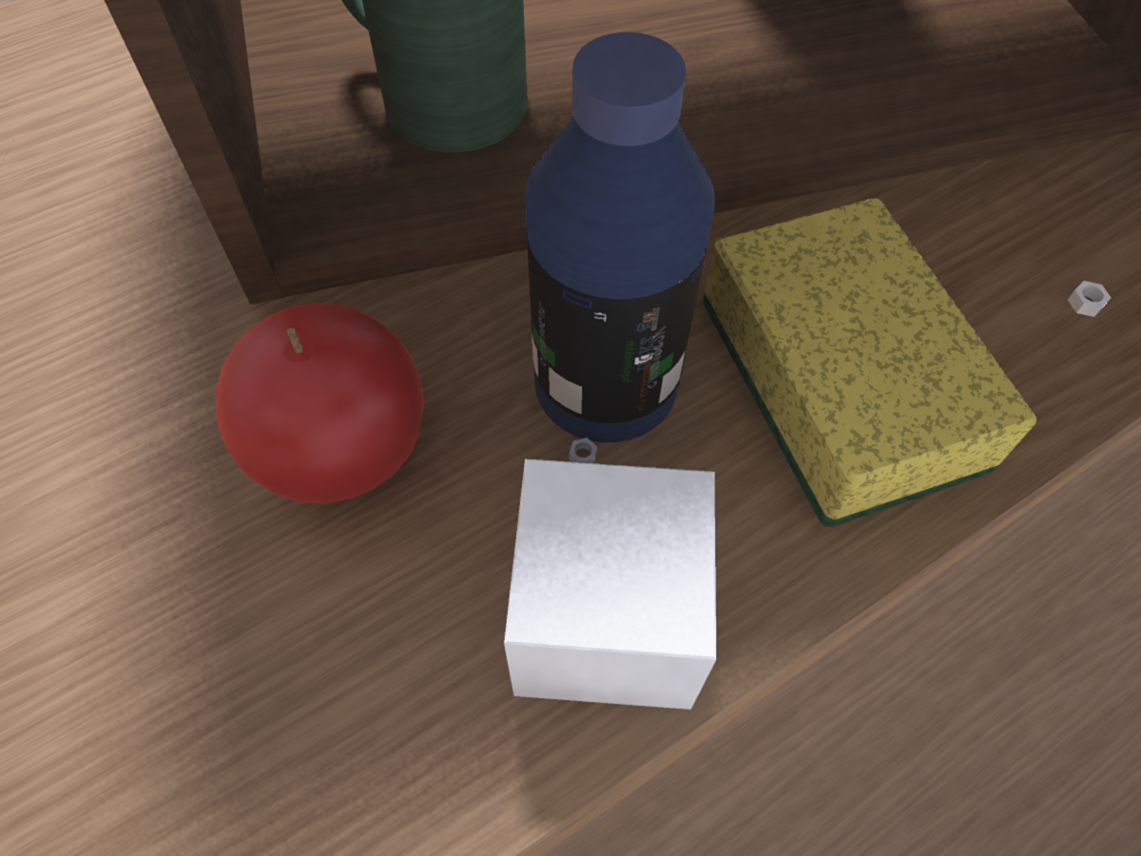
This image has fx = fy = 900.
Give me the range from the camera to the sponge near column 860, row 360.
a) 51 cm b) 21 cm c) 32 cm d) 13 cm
c) 32 cm
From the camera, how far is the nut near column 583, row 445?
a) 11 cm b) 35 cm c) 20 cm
b) 35 cm
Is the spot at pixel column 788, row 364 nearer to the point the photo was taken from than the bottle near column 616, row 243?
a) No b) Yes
a) No
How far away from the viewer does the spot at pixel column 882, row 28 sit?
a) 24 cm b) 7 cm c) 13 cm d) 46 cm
d) 46 cm
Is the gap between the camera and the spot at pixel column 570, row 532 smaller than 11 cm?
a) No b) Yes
a) No
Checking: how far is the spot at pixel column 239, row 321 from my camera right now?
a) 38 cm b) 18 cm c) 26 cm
a) 38 cm
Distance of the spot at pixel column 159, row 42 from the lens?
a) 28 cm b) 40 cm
a) 28 cm
